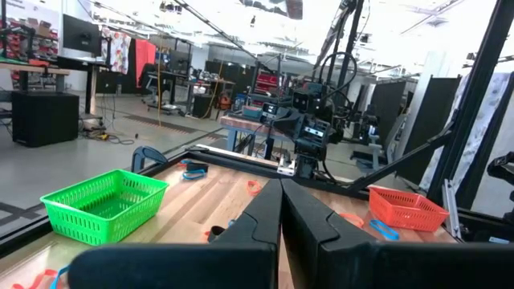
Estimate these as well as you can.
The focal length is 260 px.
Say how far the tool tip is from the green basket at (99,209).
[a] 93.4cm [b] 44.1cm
b

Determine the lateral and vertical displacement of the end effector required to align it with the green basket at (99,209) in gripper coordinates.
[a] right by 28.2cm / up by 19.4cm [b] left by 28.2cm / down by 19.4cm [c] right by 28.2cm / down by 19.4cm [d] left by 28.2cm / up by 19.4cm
b

